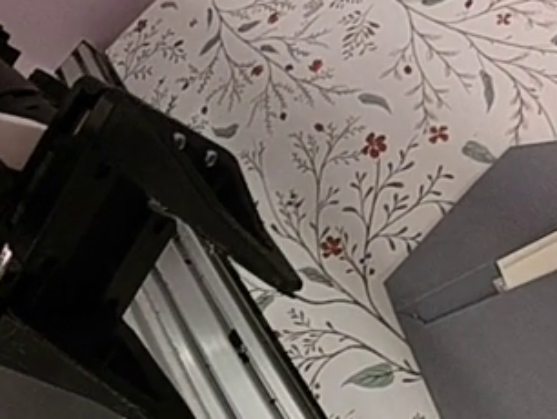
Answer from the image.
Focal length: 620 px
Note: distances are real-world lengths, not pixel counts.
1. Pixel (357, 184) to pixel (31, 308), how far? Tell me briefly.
Looks like 0.256 metres.
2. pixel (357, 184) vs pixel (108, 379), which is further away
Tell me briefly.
Pixel (357, 184) is deeper.
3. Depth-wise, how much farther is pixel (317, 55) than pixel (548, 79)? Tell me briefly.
0.113 metres farther.
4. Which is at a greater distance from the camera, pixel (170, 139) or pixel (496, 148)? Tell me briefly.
That's pixel (496, 148).
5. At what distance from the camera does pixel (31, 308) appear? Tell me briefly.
Estimated at 0.217 metres.
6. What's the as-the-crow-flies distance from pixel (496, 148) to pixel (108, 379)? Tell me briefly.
Estimated: 0.283 metres.
